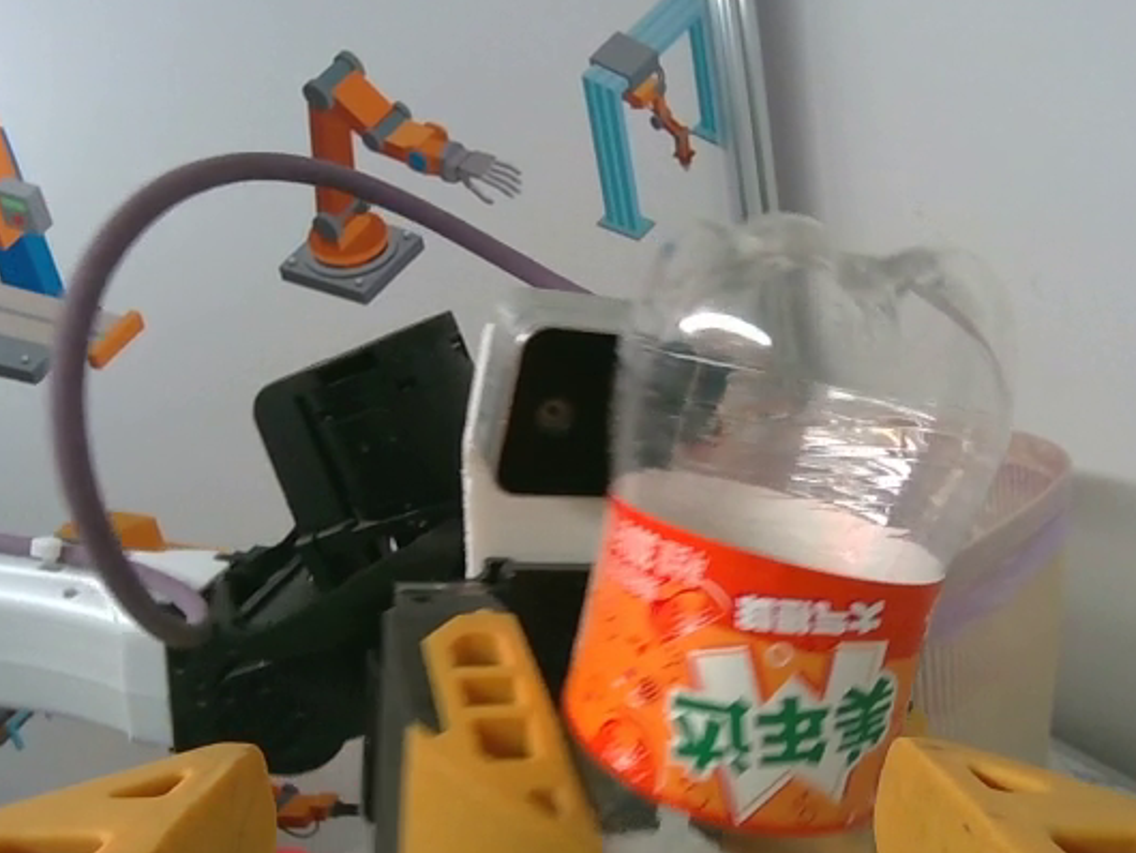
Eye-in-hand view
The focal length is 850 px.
[request] Which way should I slide the picture under the crop box to centre the bottle at <813, 393>, right or left?
1: right
2: left
[reply] 2
[request] Turn the image a quarter turn counterclockwise. Which of the bottle at <813, 393> or the orange-red label at <736, 686> would then be further right?
1: the orange-red label
2: the bottle
[reply] 1
